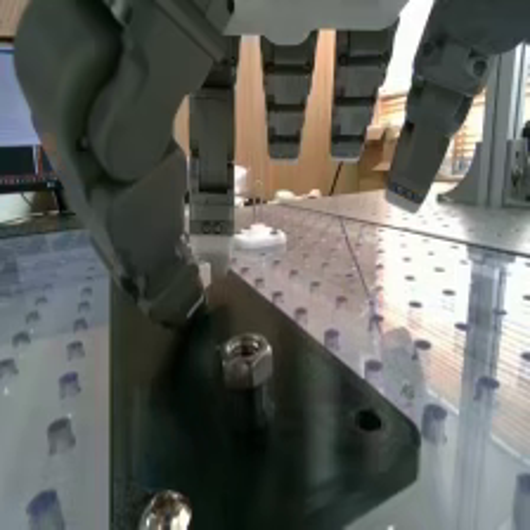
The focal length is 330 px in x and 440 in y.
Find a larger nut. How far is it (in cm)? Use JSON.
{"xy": [247, 360], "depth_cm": 7.8}
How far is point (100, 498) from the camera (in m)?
0.074
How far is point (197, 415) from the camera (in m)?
0.085
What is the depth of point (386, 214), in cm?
38.2
